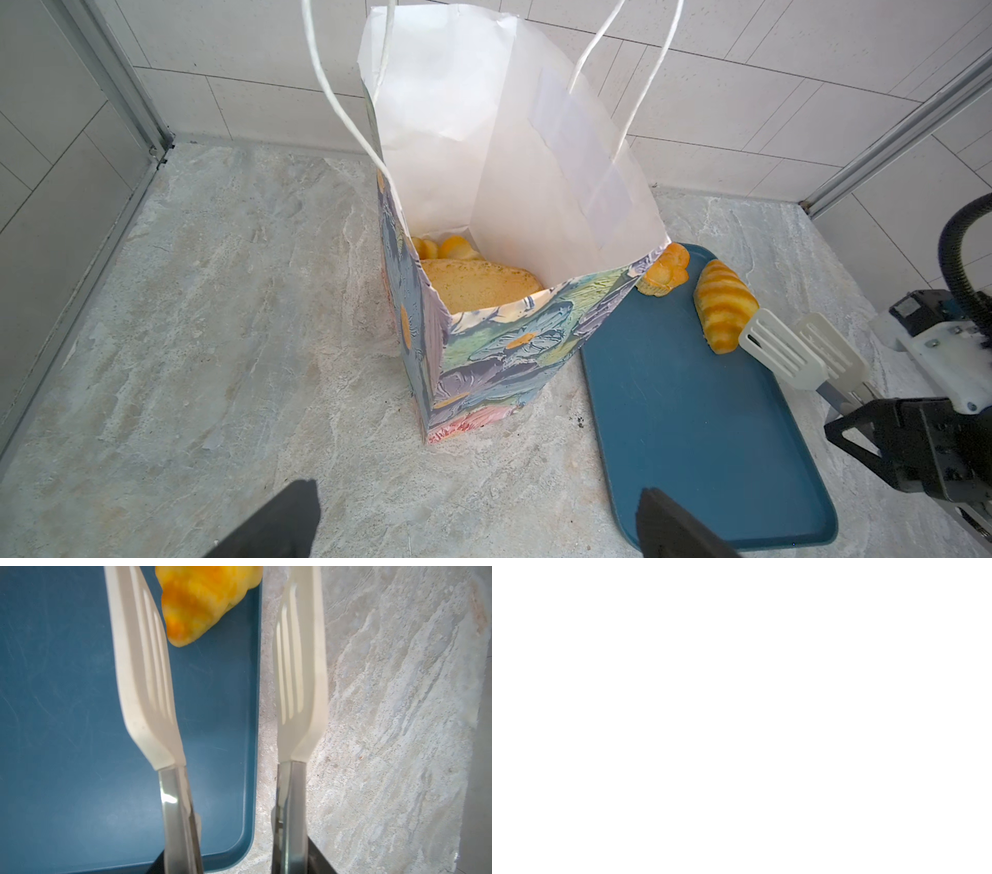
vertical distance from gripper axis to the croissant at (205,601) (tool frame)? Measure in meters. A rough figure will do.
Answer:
Up by 0.11 m
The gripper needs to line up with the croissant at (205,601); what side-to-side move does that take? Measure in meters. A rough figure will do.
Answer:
Left by 0.02 m
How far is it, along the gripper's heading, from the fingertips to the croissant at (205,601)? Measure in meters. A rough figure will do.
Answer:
Roughly 0.08 m
